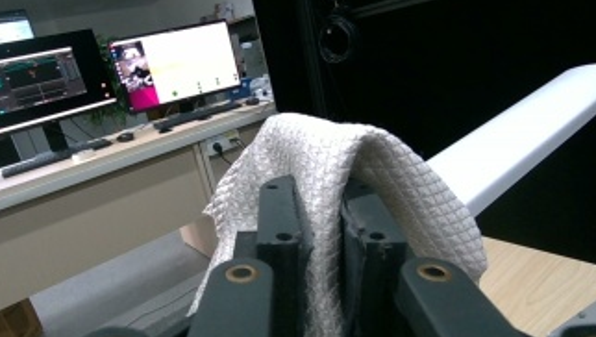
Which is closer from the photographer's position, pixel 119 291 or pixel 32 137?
pixel 119 291

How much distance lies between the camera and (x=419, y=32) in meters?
1.36

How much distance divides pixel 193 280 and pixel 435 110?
1.40 m

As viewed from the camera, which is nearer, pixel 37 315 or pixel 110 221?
pixel 110 221

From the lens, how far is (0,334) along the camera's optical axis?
1584 millimetres

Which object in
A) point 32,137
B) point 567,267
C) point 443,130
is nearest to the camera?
point 567,267

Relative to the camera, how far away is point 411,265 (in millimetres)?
72

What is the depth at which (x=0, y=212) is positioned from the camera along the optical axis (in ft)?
4.47

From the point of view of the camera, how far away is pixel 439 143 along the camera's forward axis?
1.44m

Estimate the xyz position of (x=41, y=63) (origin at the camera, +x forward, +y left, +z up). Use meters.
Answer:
(1.728, 1.130, 0.461)

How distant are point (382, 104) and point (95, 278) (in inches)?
72.45

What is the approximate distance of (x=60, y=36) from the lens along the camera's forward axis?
1759 millimetres

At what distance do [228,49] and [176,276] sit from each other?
123.5 cm

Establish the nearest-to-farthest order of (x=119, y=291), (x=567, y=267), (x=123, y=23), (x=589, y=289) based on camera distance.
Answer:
(x=589, y=289) < (x=567, y=267) < (x=119, y=291) < (x=123, y=23)

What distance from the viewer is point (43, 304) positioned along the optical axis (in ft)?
6.72

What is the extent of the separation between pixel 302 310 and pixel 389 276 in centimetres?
1.9

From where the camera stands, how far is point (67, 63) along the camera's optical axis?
179.4cm

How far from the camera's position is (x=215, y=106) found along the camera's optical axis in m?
2.09

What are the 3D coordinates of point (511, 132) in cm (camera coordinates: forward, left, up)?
(19.2, -10.0, 1.7)

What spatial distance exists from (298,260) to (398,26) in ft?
4.80

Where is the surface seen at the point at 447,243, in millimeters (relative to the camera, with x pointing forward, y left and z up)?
(110, -40, -20)

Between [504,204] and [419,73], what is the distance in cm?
52.0
